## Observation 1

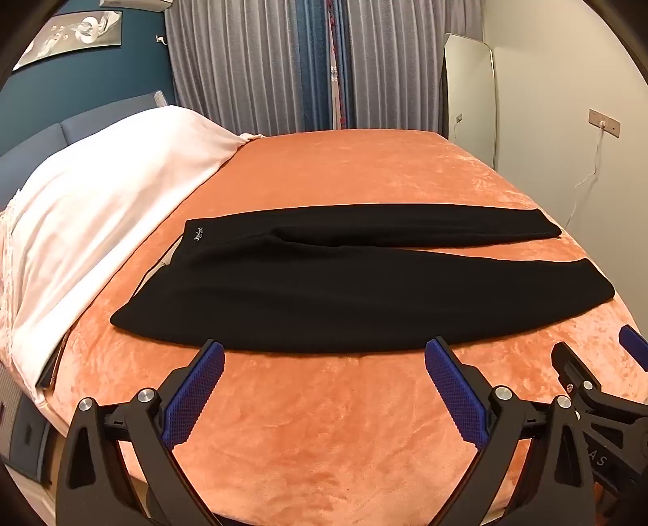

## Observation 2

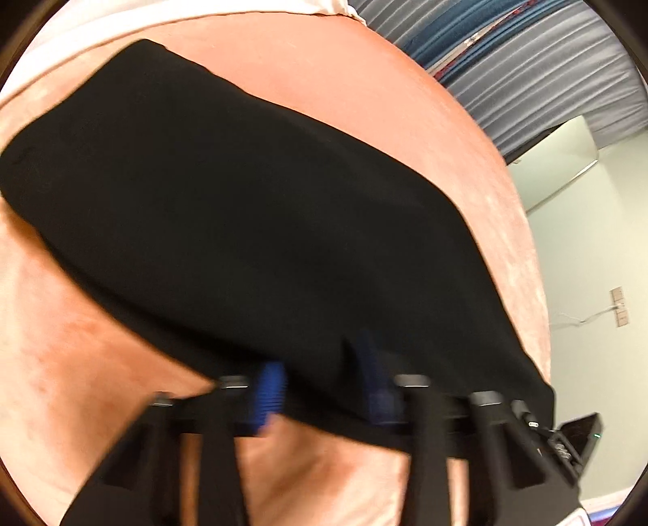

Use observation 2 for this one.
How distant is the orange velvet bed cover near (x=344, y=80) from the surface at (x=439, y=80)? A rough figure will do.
Somewhere around 1.58m.
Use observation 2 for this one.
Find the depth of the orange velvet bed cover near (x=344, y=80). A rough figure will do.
0.29m or so.
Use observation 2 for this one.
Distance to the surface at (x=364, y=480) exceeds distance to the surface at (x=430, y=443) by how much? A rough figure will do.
Around 0.07m, I think.
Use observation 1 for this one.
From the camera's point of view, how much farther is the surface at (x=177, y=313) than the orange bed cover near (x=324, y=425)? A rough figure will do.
Depth difference is 0.10m.
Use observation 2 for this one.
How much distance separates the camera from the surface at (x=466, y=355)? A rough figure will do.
The camera is 0.18m from the surface at (x=466, y=355).
